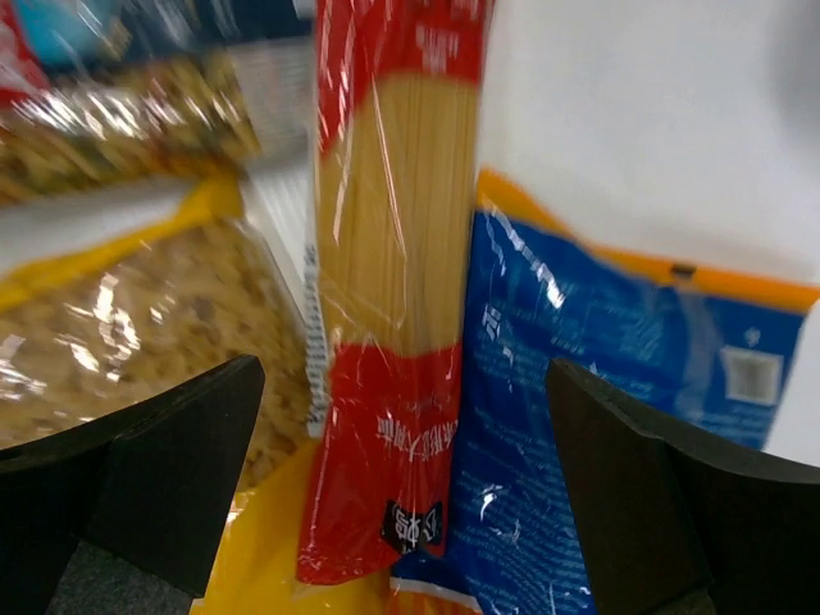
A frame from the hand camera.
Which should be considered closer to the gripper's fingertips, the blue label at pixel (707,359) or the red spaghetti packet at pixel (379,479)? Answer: The red spaghetti packet
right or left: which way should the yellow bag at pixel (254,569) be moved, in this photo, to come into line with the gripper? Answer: Right
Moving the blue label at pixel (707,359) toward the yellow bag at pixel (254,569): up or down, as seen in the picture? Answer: Down
